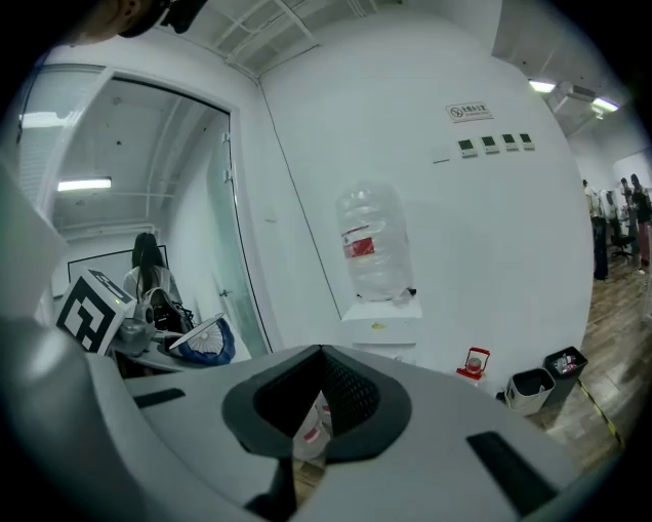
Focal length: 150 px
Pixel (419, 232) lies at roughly 66.3 centimeters from the camera.
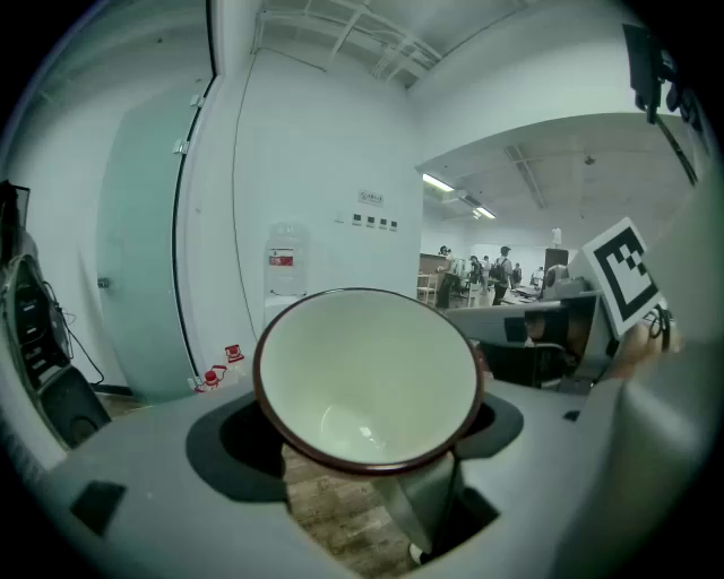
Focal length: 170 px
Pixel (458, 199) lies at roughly 395.2 centimeters from the camera.
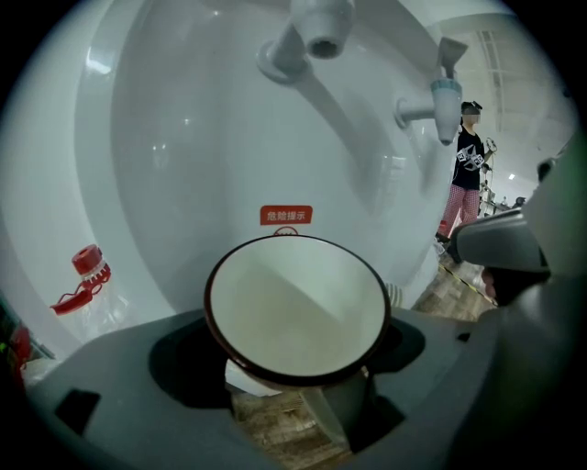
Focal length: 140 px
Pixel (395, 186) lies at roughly 10.4 centimeters from the camera.
